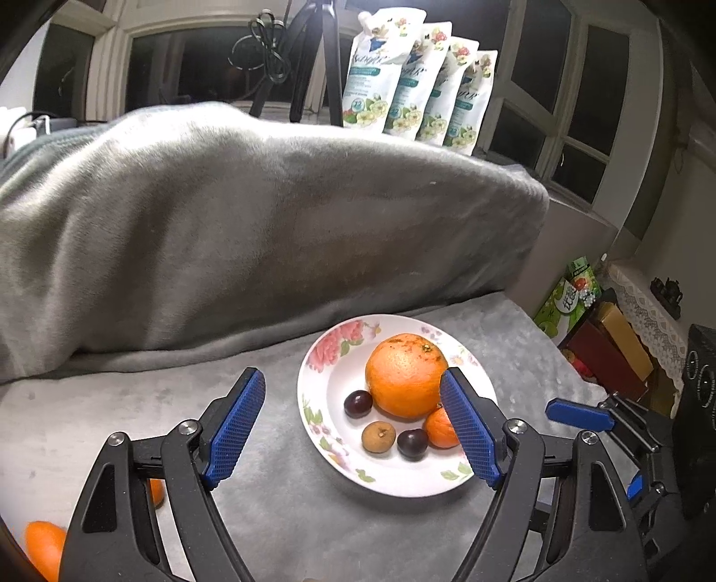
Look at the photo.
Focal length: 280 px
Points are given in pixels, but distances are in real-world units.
Pixel <262, 180> and pixel <236, 428> sit about 0.15 metres from each other.
From the camera's viewpoint, the closer of pixel <236, 428> and pixel <400, 100> is pixel <236, 428>.
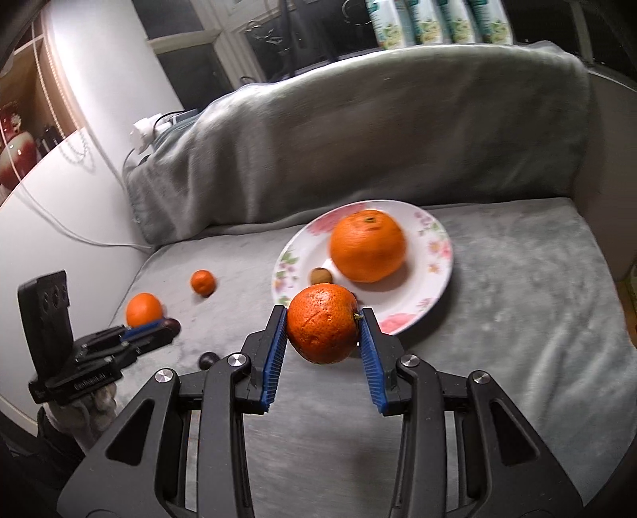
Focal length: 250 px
Pixel <163, 248> and pixel <333, 140> sit about 0.46 metres from each other.
From the camera's viewpoint, the closer of pixel <473, 81> and pixel <163, 248> is pixel <473, 81>.
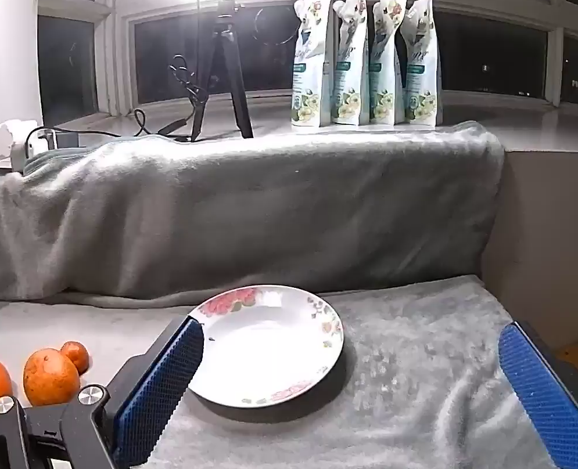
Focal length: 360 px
Pixel <394, 62> and pixel <301, 356> sit about 0.44 metres from each other.
From the camera's viewpoint, the closer of pixel <560, 70> and pixel <372, 165> is pixel <372, 165>.
